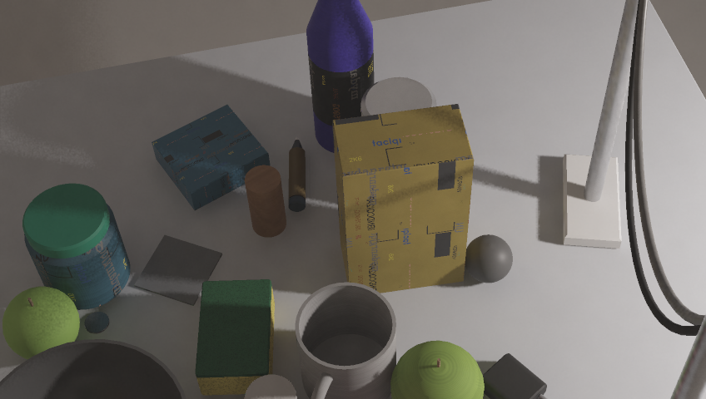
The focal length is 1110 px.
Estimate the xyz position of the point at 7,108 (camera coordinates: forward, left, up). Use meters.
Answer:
(1.140, 0.354, 0.094)

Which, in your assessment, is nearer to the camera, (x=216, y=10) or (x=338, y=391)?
(x=338, y=391)

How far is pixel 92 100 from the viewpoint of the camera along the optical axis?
114.3cm

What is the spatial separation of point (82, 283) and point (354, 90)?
0.297 m

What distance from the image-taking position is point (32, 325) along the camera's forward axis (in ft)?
3.003

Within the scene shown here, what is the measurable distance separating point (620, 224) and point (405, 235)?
21.8cm

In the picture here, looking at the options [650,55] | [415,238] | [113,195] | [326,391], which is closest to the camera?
[326,391]

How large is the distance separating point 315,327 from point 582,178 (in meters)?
0.299

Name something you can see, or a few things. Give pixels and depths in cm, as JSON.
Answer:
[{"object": "ball", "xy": [488, 258], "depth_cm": 96.1}, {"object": "cylinder", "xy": [265, 200], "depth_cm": 98.6}]

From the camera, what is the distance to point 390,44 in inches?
46.45

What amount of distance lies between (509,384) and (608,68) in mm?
398

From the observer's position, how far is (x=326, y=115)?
1049mm

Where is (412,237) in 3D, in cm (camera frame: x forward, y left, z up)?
(92.8, -5.0, -3.2)

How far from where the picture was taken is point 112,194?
106.7 cm

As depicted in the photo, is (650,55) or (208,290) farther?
(650,55)

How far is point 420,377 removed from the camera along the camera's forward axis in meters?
0.862

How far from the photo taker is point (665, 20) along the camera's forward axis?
8.175 feet

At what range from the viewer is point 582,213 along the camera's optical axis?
1.018 metres
